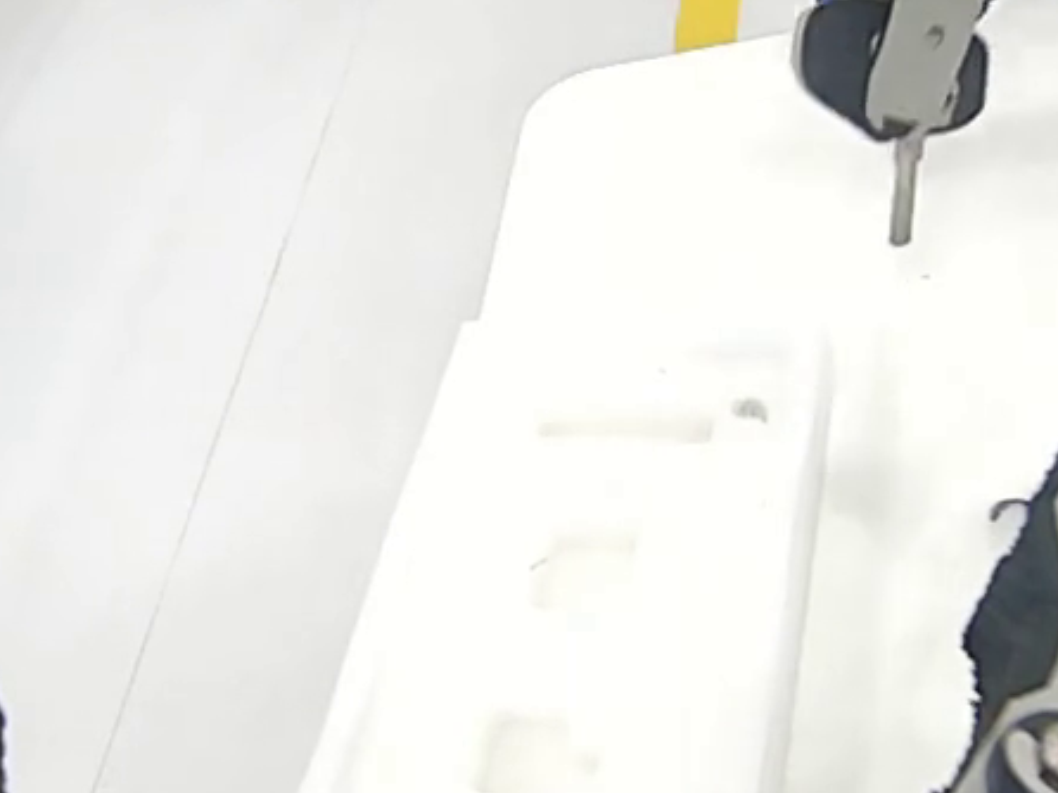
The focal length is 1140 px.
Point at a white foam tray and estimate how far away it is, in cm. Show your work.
Location: (556, 734)
Endpoints: (366, 599), (799, 661)
Size in the image = √((799 - 366)² + (661 - 599)²) = 437 px
Physical size ≈ 20.4 cm
Depth = focal length × physical size / size in the image = 1140 × 20.4 / 437 = 53.2 cm
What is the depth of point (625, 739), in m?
0.473
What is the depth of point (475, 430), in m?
0.606
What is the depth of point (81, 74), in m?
2.462
